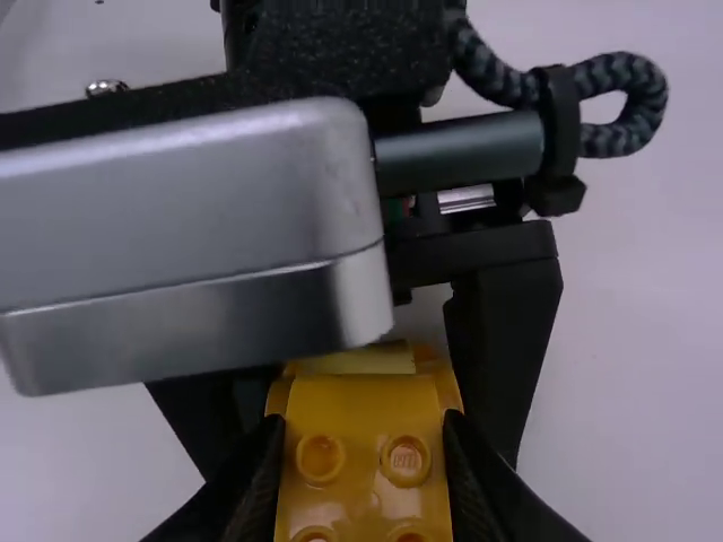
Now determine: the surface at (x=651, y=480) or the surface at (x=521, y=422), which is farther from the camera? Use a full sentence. Between the surface at (x=651, y=480) and the surface at (x=521, y=422), the greater distance from the camera belongs to the surface at (x=651, y=480).
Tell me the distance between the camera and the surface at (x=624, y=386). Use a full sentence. Along the camera's viewing axis, the surface at (x=624, y=386) is 0.156 metres out.
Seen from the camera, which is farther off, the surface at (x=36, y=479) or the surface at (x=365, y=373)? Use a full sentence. Comparing how far the surface at (x=36, y=479) and the surface at (x=365, y=373) are from the camera, the farther is the surface at (x=36, y=479).
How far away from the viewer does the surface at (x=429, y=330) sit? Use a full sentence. Measured from the camera, the surface at (x=429, y=330) is 0.173 metres away.
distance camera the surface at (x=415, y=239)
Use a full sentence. The image puts the surface at (x=415, y=239) at a depth of 0.099 metres.
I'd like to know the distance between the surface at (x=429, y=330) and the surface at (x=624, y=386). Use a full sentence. The distance from the surface at (x=429, y=330) to the surface at (x=624, y=386) is 0.071 metres.
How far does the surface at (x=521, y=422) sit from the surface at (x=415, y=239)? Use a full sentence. A string stretched from the surface at (x=415, y=239) to the surface at (x=521, y=422) would measure 0.051 metres.
